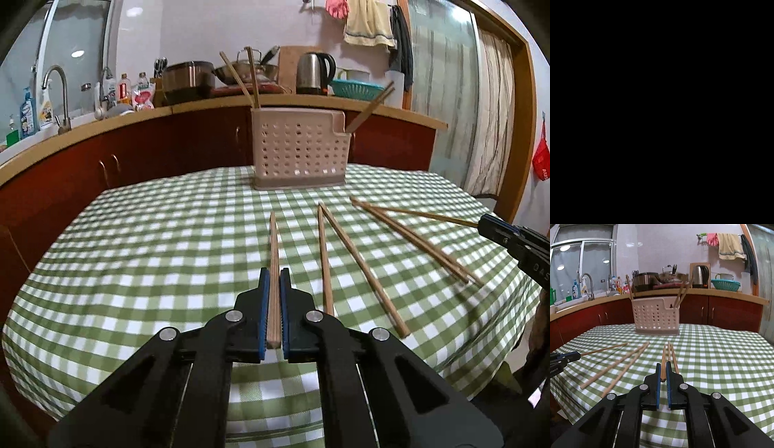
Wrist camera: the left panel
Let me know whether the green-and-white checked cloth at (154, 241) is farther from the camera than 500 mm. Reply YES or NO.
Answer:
NO
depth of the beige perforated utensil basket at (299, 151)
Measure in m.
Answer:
0.350 m
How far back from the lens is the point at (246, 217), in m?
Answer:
0.301 m
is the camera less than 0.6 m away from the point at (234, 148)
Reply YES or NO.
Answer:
NO
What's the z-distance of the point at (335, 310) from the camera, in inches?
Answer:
6.6 in
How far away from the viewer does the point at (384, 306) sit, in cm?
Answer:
16.5 cm
